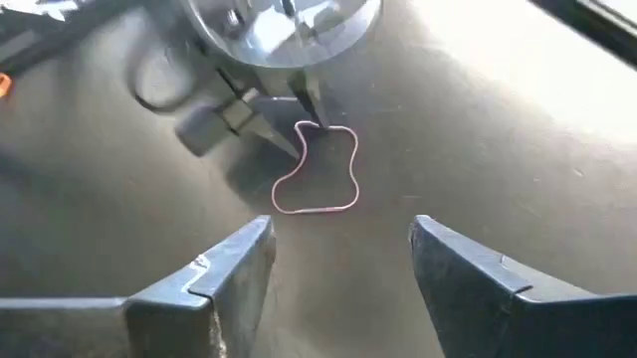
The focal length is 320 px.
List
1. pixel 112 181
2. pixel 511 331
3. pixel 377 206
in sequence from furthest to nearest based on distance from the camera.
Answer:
pixel 112 181, pixel 377 206, pixel 511 331

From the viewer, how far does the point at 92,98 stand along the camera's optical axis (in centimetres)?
41.2

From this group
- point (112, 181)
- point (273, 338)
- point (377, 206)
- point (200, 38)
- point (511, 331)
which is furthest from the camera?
point (112, 181)

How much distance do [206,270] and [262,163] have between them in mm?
294

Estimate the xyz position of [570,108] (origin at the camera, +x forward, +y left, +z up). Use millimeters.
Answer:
(347, -275, 77)

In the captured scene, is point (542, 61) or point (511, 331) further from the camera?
point (542, 61)

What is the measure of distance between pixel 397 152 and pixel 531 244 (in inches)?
6.05

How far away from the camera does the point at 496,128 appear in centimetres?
34.7

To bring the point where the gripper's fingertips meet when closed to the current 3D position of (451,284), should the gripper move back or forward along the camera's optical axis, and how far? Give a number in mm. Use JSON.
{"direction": "back", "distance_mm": 28}

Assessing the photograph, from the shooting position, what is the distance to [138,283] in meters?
0.321

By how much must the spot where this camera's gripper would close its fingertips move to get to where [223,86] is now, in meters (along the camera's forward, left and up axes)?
(0.166, 0.091, 0.098)

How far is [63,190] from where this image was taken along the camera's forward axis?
1.207ft

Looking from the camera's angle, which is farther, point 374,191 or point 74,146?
point 74,146

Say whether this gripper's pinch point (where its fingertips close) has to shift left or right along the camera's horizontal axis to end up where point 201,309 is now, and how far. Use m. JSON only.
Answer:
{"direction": "left", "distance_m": 0.030}

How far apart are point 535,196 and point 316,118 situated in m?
0.232

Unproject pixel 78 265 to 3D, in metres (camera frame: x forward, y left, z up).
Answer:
(0.334, 0.250, -0.089)

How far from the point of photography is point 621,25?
36.0cm

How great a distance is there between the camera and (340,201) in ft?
1.093

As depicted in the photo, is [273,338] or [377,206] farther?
[377,206]

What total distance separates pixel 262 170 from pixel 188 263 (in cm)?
12.0

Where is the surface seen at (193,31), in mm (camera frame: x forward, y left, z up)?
(245, 95, 113)

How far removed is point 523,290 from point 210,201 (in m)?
0.324

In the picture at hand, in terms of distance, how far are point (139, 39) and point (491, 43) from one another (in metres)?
0.459

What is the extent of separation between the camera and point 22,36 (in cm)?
44.1

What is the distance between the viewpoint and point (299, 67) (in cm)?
23.7

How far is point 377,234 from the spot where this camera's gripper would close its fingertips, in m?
0.217

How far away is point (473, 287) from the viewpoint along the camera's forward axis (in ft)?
0.236
